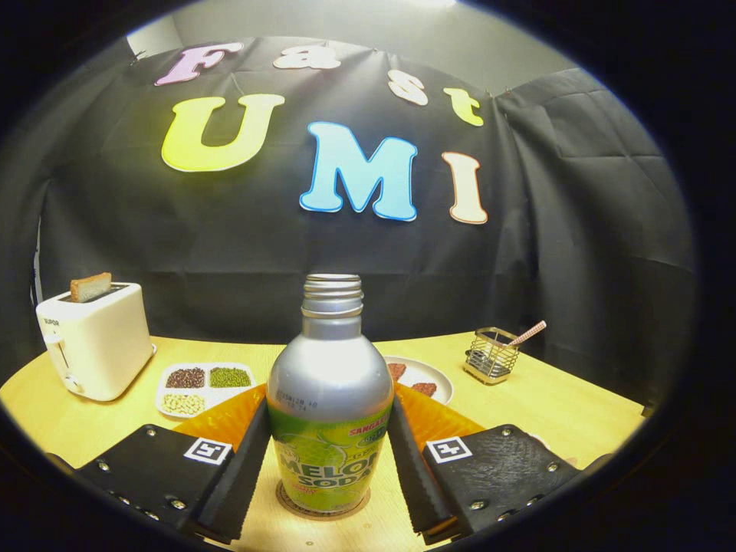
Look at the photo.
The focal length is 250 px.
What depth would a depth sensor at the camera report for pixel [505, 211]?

0.830 m

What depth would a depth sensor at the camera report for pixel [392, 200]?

0.631 m

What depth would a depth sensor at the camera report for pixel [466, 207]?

0.741 m

